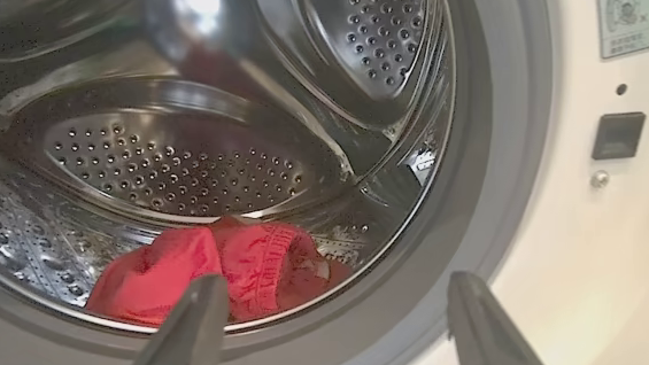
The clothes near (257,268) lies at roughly 42.3 centimetres from the camera.
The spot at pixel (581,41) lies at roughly 23.0 centimetres from the camera.
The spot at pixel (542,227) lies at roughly 27.5 centimetres from the camera.
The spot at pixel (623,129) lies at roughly 25.1 centimetres from the camera.
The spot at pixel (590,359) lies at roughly 30.1 centimetres from the camera.
